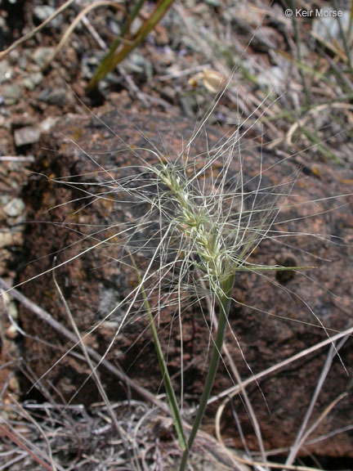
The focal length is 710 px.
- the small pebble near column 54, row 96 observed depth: 17.6 inches
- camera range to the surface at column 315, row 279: 15.0 inches
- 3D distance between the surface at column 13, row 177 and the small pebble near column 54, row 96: 2.5 inches
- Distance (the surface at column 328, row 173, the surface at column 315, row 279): 3.0 inches
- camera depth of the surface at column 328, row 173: 16.7 inches
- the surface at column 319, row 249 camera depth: 15.1 inches
